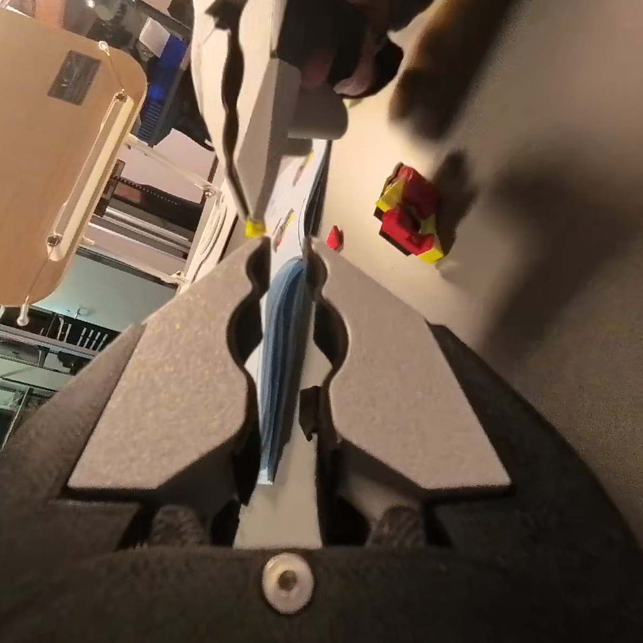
Operator: How far into the scene is the spot at pixel (515, 176), counting from the camera? Use mm. Use a full sentence.
Robot: The z-distance from the camera to the spot at pixel (515, 176) is 155 mm.
Operator: Could you estimate how far the spot at pixel (638, 39) is from the camera? Use mm. Use a full sentence.
Robot: The scene depth at the spot at pixel (638, 39) is 131 mm.
Operator: Please tell me the depth of the spot at pixel (86, 73) as seen from the camera. Use mm. Use a full sentence.
Robot: The distance between the camera and the spot at pixel (86, 73) comes out to 488 mm.
Operator: Looking at this photo, is the spot at pixel (35, 599) or the spot at pixel (596, 315) farther from where the picture was taken? Use a full sentence.
Robot: Of the pair the spot at pixel (35, 599) and the spot at pixel (596, 315), the one farther out is the spot at pixel (596, 315).
Operator: Estimate the camera's range to the spot at pixel (292, 159). Use mm. Use a full sentence.
Robot: From the viewpoint of this photo, the spot at pixel (292, 159) is 389 mm away.
Operator: Distance of the spot at pixel (222, 524) from the lens? Use mm. Use a full sentence.
Robot: The scene depth at the spot at pixel (222, 524) is 244 mm.
